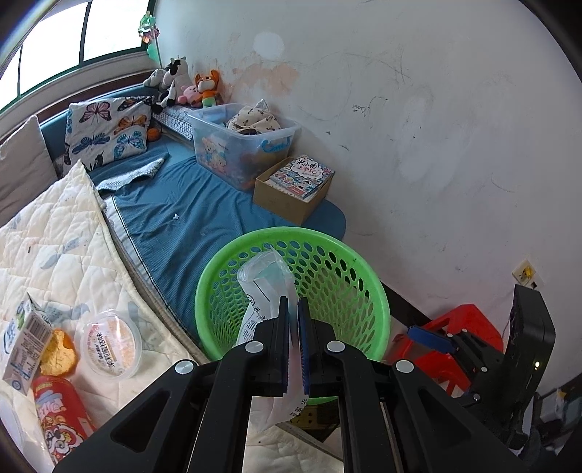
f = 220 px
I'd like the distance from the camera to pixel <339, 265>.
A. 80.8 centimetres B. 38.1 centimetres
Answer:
B
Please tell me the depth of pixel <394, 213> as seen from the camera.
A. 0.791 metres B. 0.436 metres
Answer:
A
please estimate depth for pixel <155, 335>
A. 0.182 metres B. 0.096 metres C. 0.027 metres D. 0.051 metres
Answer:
A
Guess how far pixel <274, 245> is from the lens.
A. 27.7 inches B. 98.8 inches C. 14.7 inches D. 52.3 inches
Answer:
C
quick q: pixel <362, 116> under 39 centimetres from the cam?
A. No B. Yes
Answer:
A
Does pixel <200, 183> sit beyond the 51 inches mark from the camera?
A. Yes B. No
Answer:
B
